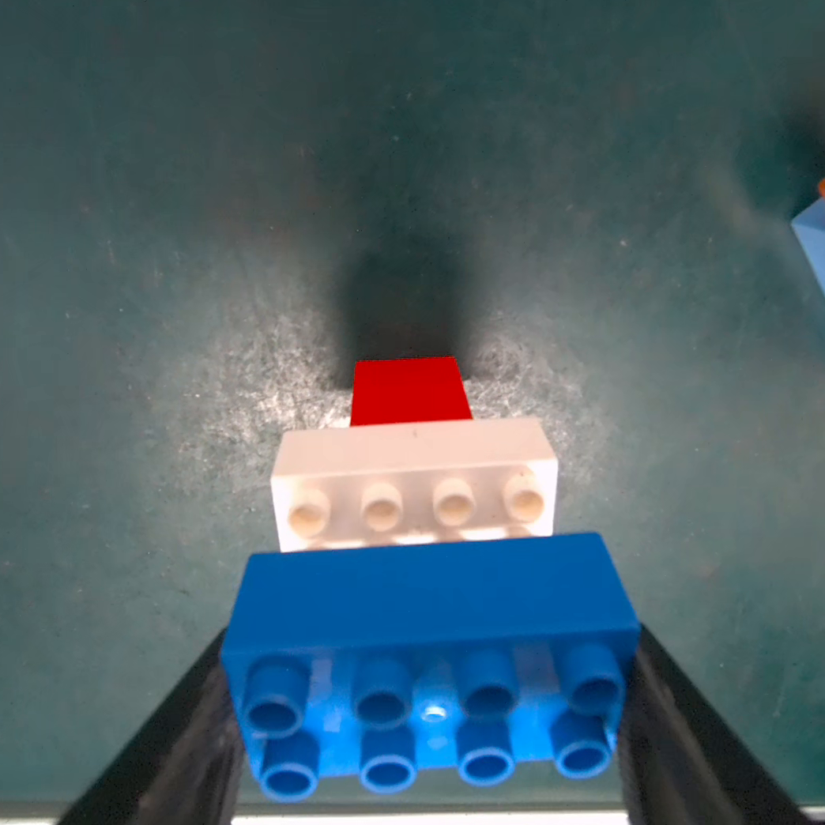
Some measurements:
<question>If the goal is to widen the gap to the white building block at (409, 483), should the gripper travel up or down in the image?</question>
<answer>Down.</answer>
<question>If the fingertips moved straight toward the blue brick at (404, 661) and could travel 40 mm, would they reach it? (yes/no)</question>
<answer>Yes.</answer>
